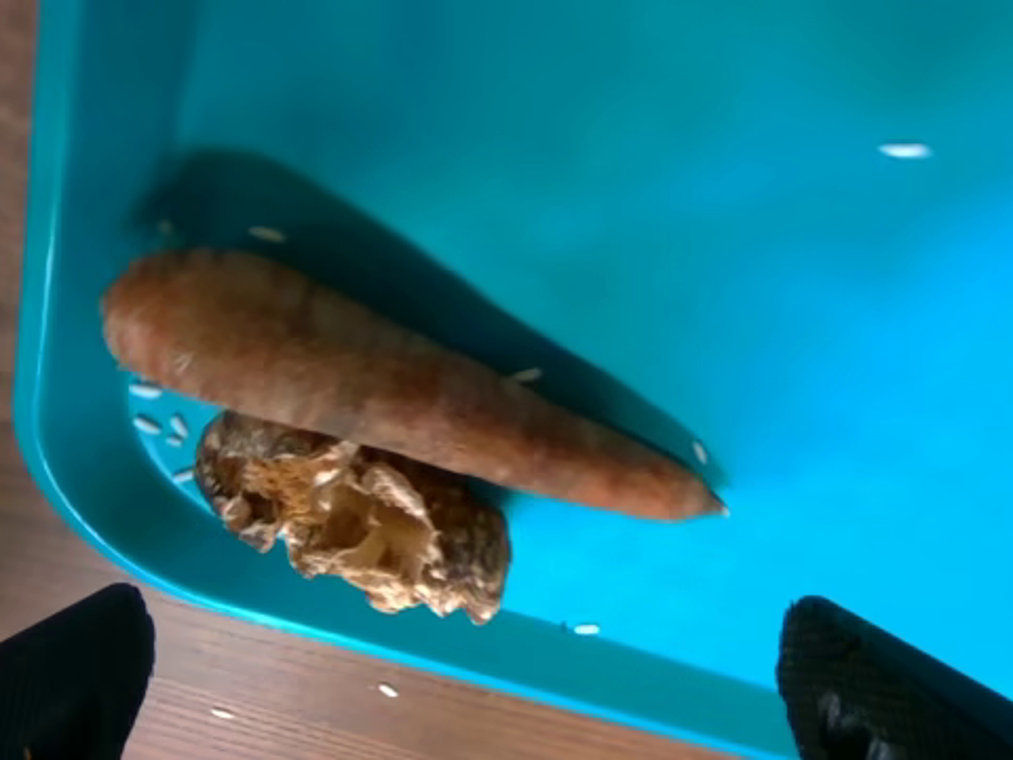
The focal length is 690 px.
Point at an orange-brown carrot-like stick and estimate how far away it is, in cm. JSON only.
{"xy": [224, 326], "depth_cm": 10.7}
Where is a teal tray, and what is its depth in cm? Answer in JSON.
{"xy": [585, 178], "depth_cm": 11.5}
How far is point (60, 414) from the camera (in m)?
0.132
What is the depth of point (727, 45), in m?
0.103
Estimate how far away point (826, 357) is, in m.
0.134
